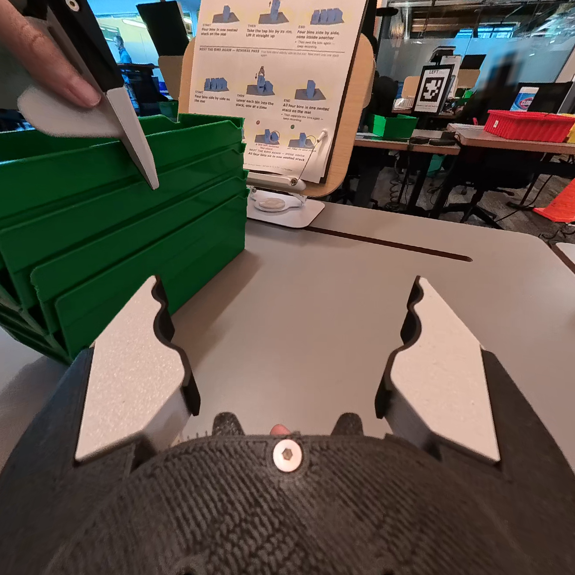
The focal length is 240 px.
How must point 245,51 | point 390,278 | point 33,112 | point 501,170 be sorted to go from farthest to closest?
point 501,170
point 245,51
point 390,278
point 33,112

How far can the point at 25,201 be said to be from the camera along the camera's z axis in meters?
0.14

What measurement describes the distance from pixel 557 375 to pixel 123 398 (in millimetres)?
381

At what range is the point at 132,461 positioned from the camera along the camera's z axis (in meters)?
0.05

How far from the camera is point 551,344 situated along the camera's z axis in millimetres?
284

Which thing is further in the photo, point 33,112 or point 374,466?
point 33,112

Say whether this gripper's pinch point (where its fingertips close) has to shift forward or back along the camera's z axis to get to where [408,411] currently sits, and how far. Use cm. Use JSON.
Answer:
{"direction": "back", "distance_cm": 9.0}

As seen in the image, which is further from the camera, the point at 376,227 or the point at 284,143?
the point at 376,227

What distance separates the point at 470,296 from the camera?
34.8cm

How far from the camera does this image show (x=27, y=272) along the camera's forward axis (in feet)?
0.51

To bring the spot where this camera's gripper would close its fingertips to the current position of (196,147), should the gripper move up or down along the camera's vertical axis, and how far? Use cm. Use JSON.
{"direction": "up", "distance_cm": 13.1}

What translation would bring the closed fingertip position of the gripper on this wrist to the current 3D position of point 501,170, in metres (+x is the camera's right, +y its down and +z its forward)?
(1.498, -0.802, 1.537)

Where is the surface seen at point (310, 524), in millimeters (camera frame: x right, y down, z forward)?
(4, 40, 41)

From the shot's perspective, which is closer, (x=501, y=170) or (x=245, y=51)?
(x=245, y=51)

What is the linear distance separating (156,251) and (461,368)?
26.1cm

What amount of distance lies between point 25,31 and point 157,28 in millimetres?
2089

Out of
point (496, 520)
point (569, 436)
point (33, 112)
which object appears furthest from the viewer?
point (569, 436)

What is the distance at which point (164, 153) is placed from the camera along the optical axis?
219 mm

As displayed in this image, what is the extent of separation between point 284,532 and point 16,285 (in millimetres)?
206

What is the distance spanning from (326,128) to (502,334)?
381 millimetres

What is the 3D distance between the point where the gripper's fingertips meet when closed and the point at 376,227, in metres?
0.42

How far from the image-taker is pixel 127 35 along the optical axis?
4562 mm

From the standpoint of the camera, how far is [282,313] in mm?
309

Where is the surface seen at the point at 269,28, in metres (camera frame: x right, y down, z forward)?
(-0.029, -0.417, 0.389)

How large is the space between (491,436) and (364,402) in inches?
7.21

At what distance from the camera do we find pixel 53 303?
173 mm

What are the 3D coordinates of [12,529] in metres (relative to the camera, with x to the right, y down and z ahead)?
(-0.049, 0.043, 0.043)
